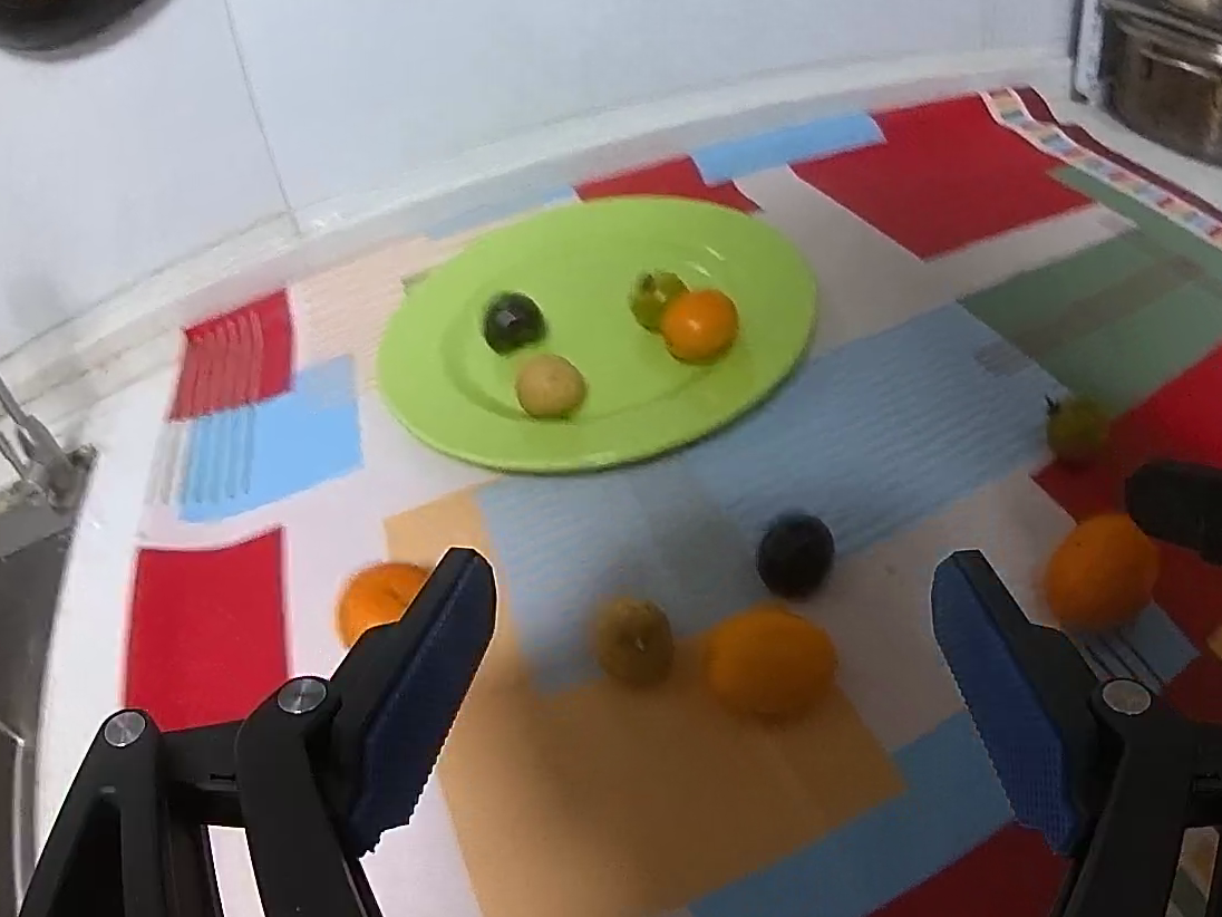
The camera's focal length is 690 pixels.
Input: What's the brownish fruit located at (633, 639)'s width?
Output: roughly 0.025 meters
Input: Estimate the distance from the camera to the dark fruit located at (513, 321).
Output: roughly 0.314 meters
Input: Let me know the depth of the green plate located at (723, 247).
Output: roughly 0.369 meters
